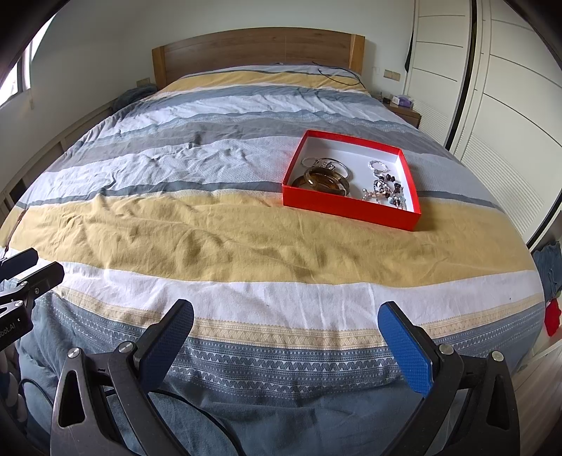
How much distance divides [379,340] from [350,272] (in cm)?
8.6

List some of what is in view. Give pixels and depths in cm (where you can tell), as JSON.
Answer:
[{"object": "nightstand", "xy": [404, 109], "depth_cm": 136.9}, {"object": "black cable", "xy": [344, 84]}, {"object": "wooden headboard", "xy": [260, 49]}, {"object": "red box", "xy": [346, 207], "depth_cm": 28.8}]

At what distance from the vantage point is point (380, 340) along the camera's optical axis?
0.176 meters

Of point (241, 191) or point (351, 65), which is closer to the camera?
point (241, 191)

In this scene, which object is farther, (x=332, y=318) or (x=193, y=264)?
(x=193, y=264)

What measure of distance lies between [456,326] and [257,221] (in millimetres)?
281

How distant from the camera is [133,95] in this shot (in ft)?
4.111

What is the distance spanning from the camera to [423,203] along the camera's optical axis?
0.321 meters

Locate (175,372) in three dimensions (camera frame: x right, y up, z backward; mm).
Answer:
(-105, -127, -157)

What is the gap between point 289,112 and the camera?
2.051 feet

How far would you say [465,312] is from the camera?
0.181 meters

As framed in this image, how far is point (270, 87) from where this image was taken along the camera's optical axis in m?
1.020

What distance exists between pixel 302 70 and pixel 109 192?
149.9cm

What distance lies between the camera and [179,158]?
16.28 inches

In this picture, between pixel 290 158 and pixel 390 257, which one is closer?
pixel 390 257

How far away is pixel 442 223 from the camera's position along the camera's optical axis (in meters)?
0.290

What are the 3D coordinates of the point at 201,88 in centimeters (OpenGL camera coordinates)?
(-56.2, 100.0, -110.0)

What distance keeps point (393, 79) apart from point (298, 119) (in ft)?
5.686
